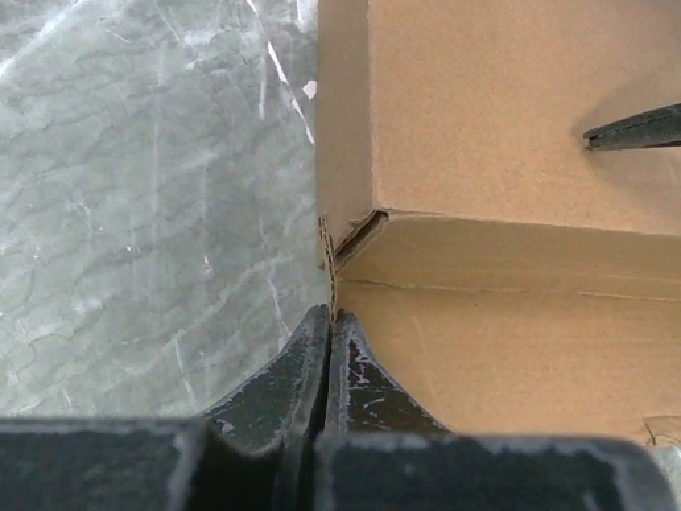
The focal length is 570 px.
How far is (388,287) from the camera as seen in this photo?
0.183 metres

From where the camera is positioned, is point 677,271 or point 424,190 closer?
point 424,190

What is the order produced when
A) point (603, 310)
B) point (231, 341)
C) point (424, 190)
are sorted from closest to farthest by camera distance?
1. point (424, 190)
2. point (231, 341)
3. point (603, 310)

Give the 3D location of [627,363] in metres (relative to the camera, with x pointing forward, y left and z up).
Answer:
(0.196, -0.101, -0.038)

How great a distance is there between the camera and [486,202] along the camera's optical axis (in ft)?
0.458

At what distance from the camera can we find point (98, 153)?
180 millimetres

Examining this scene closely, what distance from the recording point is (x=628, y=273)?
0.595 ft

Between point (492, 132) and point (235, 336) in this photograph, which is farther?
point (235, 336)

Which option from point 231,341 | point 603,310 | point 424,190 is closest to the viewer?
point 424,190

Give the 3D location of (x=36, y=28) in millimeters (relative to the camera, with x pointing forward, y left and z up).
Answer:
(186, 98, 73)

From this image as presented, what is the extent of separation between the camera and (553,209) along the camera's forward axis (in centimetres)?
14.4

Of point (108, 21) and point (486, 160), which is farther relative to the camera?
point (108, 21)

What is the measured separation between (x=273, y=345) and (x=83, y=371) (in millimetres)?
54

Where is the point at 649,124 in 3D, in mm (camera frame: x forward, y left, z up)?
(131, -73, 31)

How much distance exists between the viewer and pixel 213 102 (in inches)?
7.65

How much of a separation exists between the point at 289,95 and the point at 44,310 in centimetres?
10.5

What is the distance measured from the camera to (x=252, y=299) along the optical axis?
18.0 centimetres

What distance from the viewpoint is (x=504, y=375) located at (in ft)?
0.605

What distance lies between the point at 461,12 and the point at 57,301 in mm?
139

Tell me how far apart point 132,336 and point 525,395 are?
0.125 metres

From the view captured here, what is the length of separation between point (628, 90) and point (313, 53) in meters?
0.108

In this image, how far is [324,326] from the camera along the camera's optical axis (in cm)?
12.6

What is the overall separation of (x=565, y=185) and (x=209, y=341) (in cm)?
11.1
